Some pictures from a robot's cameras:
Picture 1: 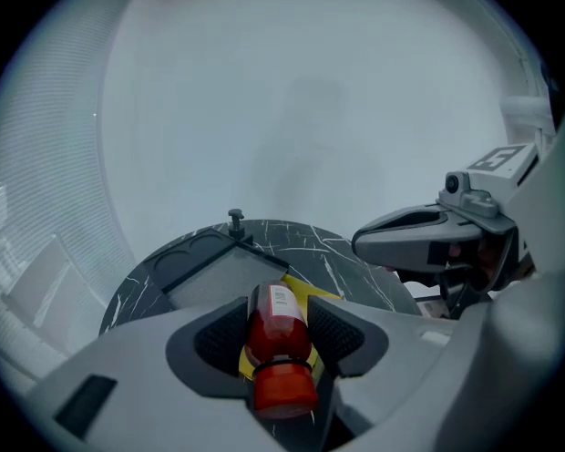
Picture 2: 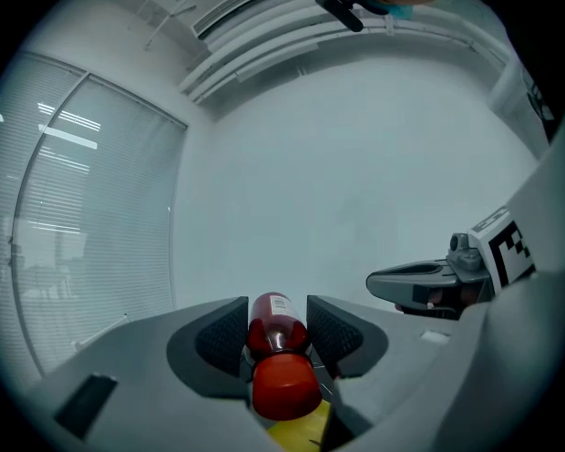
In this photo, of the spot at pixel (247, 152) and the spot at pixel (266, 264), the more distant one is the spot at pixel (247, 152).
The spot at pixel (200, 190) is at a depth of 1.204 m.
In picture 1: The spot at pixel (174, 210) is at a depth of 0.721 m.
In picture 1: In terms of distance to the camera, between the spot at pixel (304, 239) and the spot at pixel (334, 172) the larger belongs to the spot at pixel (334, 172).
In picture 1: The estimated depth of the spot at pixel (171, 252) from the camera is 0.258 m.
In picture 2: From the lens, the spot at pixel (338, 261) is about 0.654 m away.
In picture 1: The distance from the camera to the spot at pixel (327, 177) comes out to 0.608 m.
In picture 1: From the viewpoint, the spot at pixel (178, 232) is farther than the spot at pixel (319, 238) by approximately 0.261 m.
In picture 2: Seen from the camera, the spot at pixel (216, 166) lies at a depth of 1.173 m.
